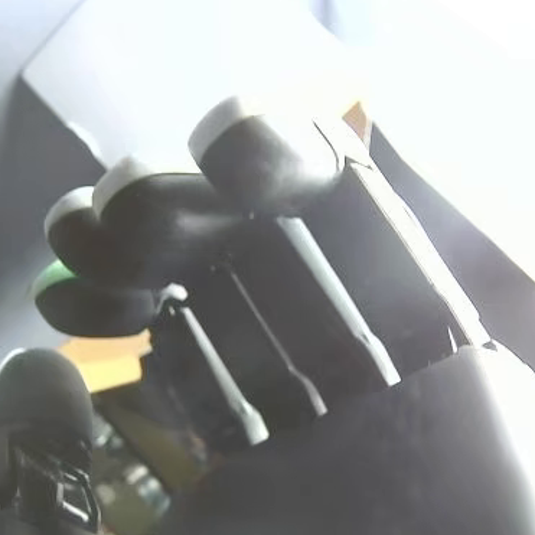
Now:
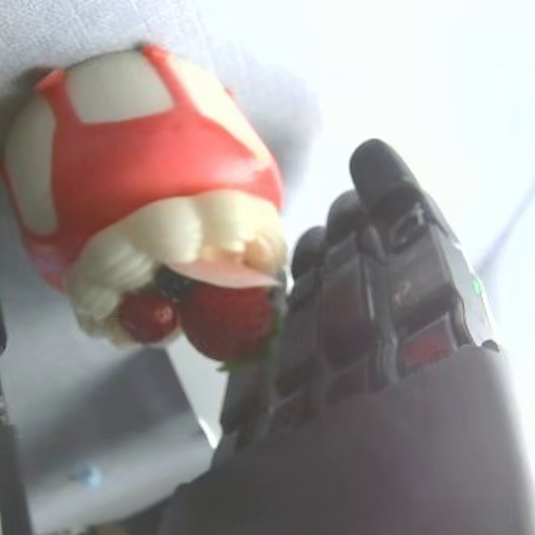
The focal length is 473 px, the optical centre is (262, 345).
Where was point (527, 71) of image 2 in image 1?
out of view
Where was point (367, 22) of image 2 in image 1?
out of view
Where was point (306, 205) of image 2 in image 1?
out of view
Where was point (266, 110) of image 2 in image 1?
out of view
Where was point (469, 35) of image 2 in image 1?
out of view
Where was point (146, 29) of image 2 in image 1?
out of view
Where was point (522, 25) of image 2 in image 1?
out of view
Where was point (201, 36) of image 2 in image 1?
out of view
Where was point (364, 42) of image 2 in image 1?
out of view
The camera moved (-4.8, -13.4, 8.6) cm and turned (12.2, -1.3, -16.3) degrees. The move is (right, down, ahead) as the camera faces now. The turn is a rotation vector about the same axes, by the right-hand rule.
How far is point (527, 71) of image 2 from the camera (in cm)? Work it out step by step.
In image 1: out of view, so can't triangulate
Estimated depth ≈ 19.1 cm
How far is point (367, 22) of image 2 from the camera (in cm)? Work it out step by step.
In image 1: out of view, so can't triangulate
Estimated depth ≈ 13.3 cm
